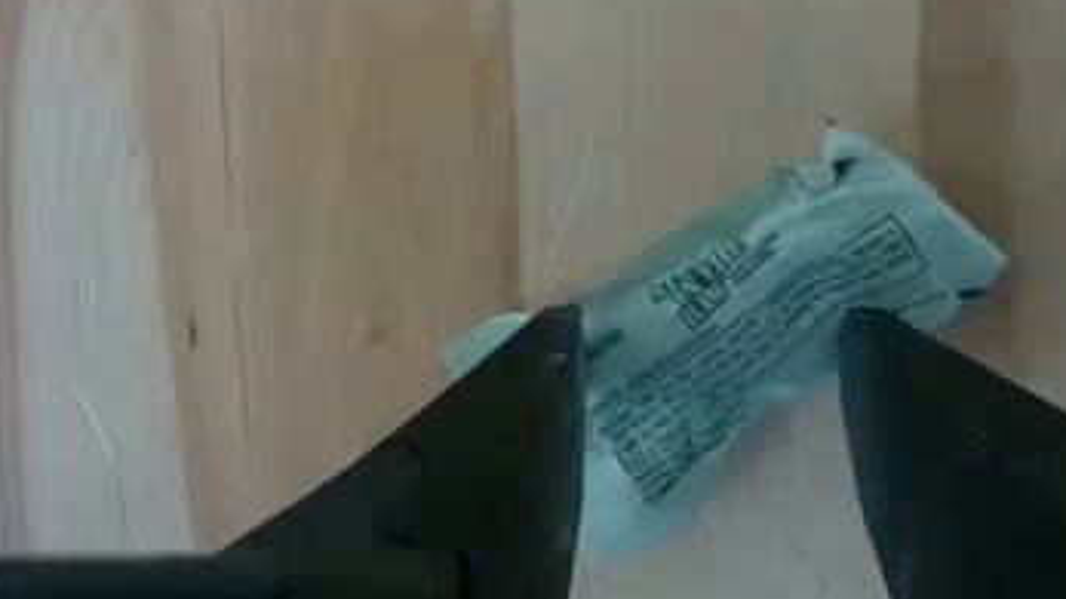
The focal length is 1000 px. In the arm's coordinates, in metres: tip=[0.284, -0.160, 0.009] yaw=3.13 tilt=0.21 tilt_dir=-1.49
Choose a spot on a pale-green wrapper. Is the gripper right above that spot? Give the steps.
Pale-green wrapper: pixel (748, 339)
Where the gripper would land: (718, 352)
Offset right in the picture ≈ 0.003 m
Offset up in the picture ≈ 0.002 m
Picture right, in the arm's axes = (cos(yaw), sin(yaw)) = (cos(3.13), sin(3.13)) = (-1.000, 0.012)
Picture up, in the arm's axes = (-sin(yaw), cos(yaw)) = (-0.012, -1.000)
Move = offset right * picture right + offset up * picture up = 0.003 * (-1.000, 0.012) + 0.002 * (-0.012, -1.000) = (-0.003, -0.002) m
Goal = tip + move = (0.284, -0.160) + (-0.003, -0.002) = (0.281, -0.162) m
Length of the move = sqrt((-0.003)^2 + (-0.002)^2) = 0.004 m
Lined up (within 0.02 m)? 0.004 < 0.02, so yes
